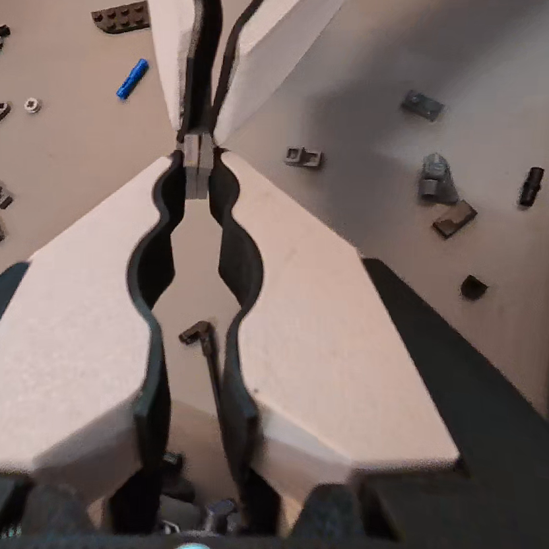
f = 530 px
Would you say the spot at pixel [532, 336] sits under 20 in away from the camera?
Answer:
yep
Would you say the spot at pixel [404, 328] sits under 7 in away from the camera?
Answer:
yep
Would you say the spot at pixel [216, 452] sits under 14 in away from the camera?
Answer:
yep
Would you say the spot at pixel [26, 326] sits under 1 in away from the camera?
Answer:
nope
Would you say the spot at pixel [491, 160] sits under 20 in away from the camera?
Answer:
yep
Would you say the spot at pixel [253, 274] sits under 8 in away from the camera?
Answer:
yep
